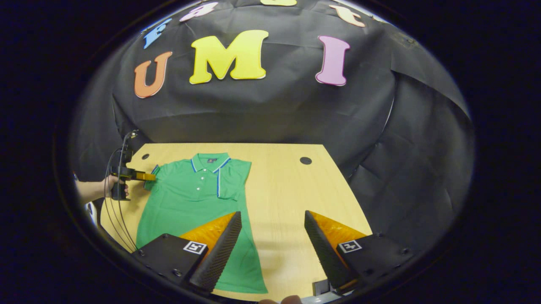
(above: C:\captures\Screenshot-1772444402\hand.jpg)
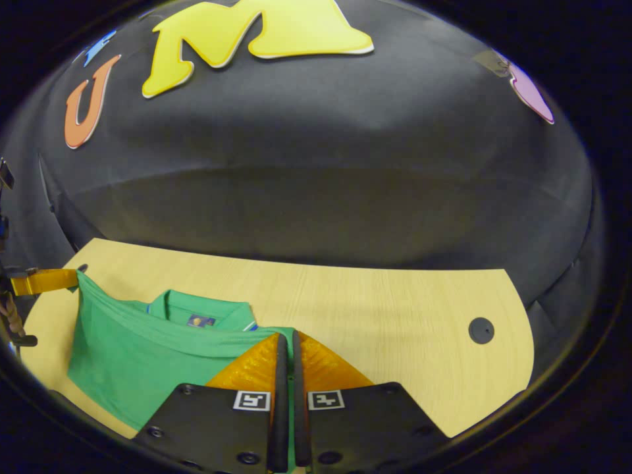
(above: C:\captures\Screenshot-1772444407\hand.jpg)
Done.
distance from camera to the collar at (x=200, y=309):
0.253 metres
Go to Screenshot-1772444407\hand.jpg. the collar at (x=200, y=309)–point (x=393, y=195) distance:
0.323 metres
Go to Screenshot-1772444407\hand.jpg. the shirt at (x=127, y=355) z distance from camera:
0.140 metres
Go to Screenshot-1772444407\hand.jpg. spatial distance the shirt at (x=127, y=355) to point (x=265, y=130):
0.375 metres
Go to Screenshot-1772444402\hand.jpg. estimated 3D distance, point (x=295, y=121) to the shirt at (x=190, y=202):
0.586 metres
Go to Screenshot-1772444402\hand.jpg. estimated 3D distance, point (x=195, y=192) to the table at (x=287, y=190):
0.314 metres
